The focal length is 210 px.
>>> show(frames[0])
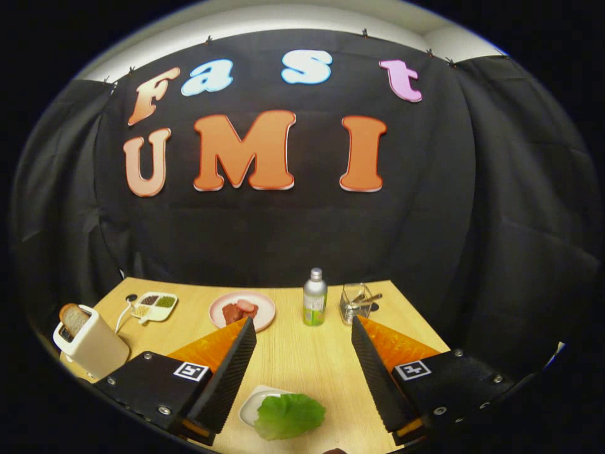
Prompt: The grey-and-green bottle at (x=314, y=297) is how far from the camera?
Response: about 49.2 cm

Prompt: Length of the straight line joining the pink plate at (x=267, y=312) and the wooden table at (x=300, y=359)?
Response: about 22.2 cm

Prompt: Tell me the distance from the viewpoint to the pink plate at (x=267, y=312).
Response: about 58.3 cm

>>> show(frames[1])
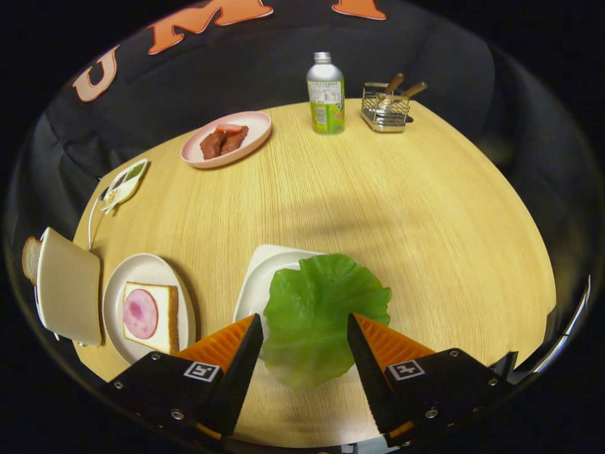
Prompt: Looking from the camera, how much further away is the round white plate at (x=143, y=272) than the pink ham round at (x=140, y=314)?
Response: about 5.0 cm

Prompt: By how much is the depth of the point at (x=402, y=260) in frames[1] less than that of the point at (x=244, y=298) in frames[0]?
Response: 43.4 cm

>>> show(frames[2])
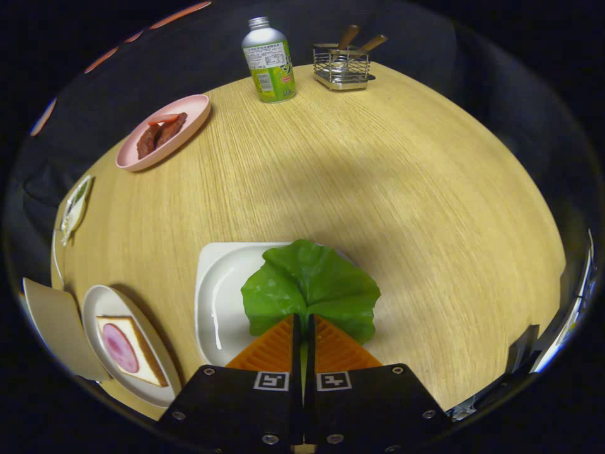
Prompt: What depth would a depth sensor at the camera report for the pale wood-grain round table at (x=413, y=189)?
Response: about 19.1 cm

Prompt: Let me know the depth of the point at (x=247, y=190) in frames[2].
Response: about 21.3 cm

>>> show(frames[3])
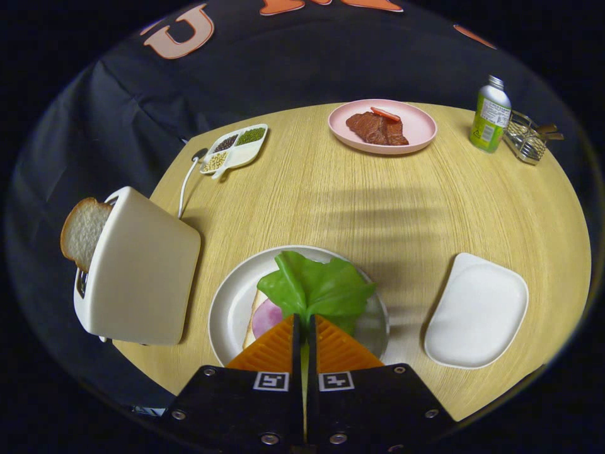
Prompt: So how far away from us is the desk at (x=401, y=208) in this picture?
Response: about 25.7 cm

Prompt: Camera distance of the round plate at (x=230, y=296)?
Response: about 24.0 cm

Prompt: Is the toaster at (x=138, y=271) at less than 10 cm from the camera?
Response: nope

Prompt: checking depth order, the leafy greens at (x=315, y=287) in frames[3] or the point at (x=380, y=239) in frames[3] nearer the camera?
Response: the leafy greens at (x=315, y=287) in frames[3]

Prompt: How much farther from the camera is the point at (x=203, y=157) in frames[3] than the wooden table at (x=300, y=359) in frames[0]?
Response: 9.5 cm

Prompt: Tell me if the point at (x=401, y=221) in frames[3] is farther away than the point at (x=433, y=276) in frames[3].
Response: yep

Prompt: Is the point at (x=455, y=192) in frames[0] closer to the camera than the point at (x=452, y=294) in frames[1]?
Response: nope

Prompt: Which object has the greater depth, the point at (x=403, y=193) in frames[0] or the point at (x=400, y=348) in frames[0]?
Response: the point at (x=403, y=193) in frames[0]

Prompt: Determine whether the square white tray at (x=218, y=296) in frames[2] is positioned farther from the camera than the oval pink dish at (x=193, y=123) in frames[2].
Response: nope

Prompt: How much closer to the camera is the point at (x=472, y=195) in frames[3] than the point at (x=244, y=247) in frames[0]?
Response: 55.2 cm

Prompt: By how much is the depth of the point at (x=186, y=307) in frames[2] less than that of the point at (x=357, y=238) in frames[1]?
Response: 7.1 cm

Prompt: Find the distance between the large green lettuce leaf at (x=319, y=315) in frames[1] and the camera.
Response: about 14.8 cm

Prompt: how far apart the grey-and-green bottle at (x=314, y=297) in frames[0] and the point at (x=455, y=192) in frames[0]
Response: about 73.4 cm

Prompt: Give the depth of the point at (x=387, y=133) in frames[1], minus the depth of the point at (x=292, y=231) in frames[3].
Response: 7.2 cm

